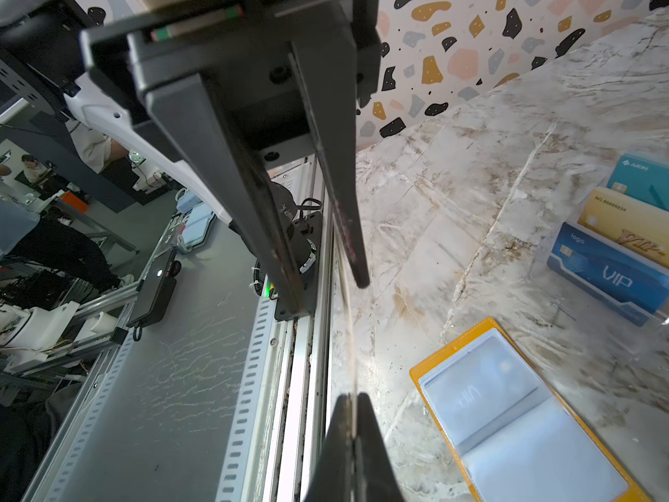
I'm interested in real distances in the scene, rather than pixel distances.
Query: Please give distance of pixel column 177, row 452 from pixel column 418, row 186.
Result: 50.3 cm
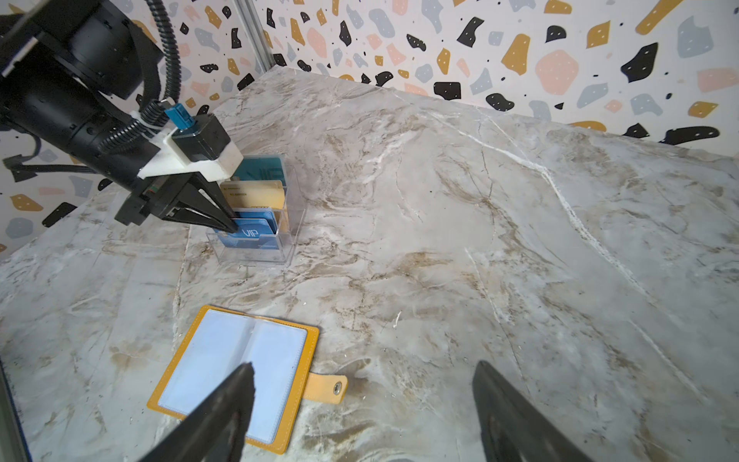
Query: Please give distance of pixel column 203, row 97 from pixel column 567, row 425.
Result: 85.5 cm
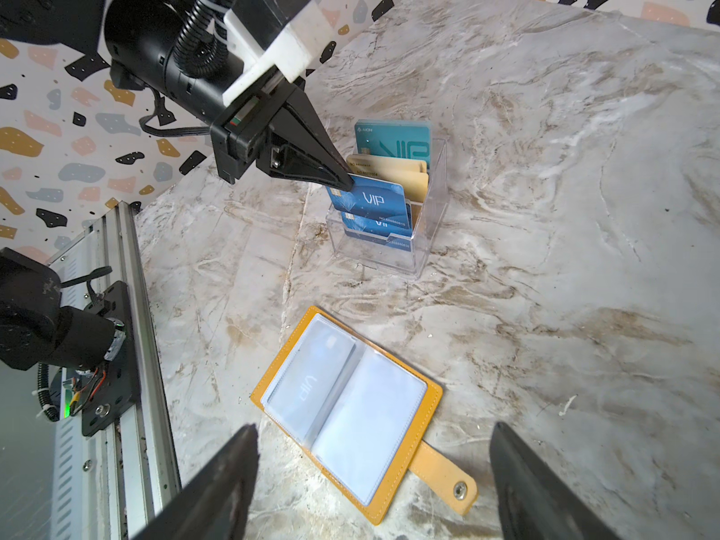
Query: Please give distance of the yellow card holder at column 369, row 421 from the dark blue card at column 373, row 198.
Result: 18.4 cm
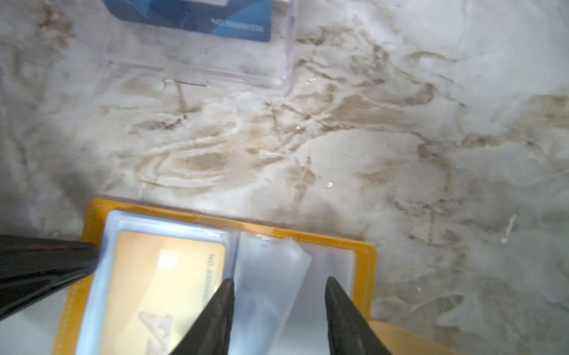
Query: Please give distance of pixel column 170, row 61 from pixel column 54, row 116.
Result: 7.1 cm
